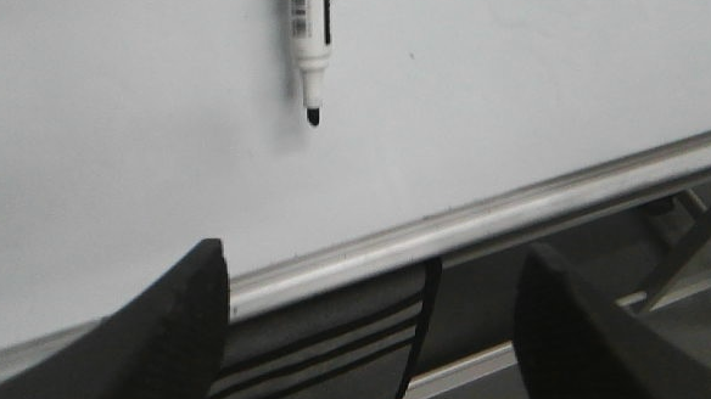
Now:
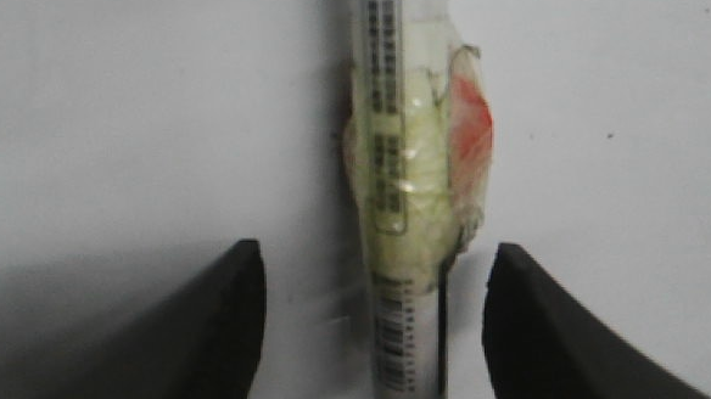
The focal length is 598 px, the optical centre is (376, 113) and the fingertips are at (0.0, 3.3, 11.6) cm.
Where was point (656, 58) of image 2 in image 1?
out of view
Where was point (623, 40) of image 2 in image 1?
out of view
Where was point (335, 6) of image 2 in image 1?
out of view
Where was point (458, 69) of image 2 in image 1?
out of view
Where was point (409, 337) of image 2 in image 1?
[308, 2]
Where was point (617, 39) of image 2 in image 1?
out of view
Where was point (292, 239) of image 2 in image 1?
out of view
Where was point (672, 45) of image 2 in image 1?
out of view
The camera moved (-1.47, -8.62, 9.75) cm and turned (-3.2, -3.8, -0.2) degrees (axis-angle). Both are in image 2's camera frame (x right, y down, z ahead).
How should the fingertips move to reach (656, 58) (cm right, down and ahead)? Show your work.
Match in image 1: out of view, so can't triangulate
Estimated depth: about 13.0 cm
Right of the camera = (x - centre x) * depth / focal length = (656 - 376) * 13.0 / 598 = 6.1 cm
Down from the camera = (y - centre y) * depth / focal length = (58 - 113) * 13.0 / 598 = -1.2 cm
Offset = (right, down, depth) - fingertips = (6.1, -1.2, 13.0) - (0.0, 3.3, 11.6) = (6.1, -4.5, 1.4) cm
If I closed now, would that point be between the fingertips? no
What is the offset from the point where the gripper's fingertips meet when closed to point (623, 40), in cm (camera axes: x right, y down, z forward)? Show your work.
Match in image 1: out of view, so can't triangulate
Estimated depth: about 12.6 cm
Right of the camera = (x - centre x) * depth / focal length = (623 - 376) * 12.6 / 598 = 5.2 cm
Down from the camera = (y - centre y) * depth / focal length = (40 - 113) * 12.6 / 598 = -1.5 cm
Offset = (right, down, depth) - fingertips = (5.2, -1.5, 12.6) - (0.0, 3.3, 11.6) = (5.2, -4.8, 1.0) cm
If I closed now, would that point be between the fingertips? no
